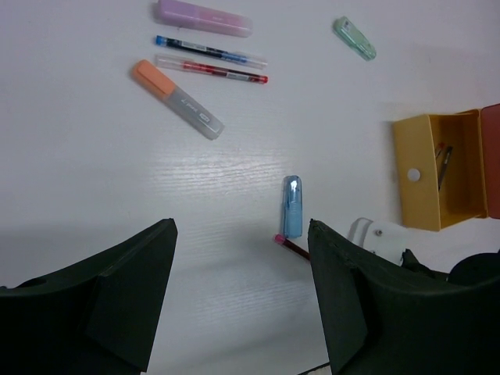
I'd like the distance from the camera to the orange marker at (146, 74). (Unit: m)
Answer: about 0.329m
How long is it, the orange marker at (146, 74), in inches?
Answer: about 4.6in
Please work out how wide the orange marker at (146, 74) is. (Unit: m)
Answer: about 0.025m
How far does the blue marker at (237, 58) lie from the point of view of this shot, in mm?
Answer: about 385mm
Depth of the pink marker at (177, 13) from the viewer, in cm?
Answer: about 34.2cm
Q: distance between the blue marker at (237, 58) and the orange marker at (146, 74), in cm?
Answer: about 11.8cm
